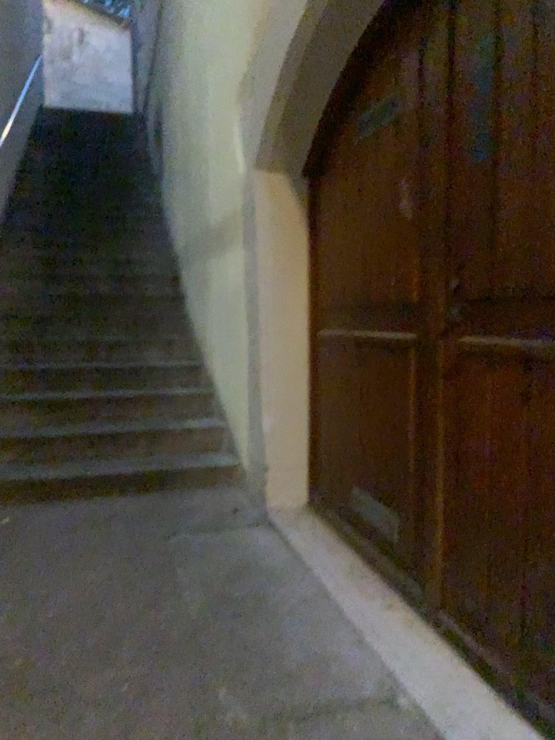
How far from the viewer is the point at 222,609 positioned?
2072 mm

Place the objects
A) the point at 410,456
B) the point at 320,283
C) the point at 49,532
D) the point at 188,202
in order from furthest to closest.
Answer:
the point at 188,202, the point at 320,283, the point at 49,532, the point at 410,456

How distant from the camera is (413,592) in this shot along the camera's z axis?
7.02 feet

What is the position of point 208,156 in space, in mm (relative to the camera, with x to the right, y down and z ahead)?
(-461, -1390, 4199)

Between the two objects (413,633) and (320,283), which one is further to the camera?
(320,283)

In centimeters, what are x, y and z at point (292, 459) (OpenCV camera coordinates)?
(8, 49, 310)

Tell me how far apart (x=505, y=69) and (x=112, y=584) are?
208 cm

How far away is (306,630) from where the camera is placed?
6.40 ft

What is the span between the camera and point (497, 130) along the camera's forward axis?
5.48ft

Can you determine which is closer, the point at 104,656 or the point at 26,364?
the point at 104,656

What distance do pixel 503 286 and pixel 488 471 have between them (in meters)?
0.52

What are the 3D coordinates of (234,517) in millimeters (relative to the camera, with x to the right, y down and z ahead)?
(-201, 742, 2967)

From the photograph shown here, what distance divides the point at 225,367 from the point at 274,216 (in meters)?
1.19

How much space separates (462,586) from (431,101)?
153 centimetres

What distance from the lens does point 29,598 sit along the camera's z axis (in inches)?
85.6

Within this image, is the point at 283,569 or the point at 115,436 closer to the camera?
the point at 283,569

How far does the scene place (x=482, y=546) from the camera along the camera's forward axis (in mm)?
1787

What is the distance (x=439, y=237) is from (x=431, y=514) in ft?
2.98

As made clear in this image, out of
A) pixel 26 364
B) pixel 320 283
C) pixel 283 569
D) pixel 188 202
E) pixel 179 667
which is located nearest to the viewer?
pixel 179 667

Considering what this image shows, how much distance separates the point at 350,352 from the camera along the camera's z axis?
2721 mm

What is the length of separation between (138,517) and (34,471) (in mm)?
785

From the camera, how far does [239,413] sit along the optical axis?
11.9 feet

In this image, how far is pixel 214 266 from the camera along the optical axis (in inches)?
160
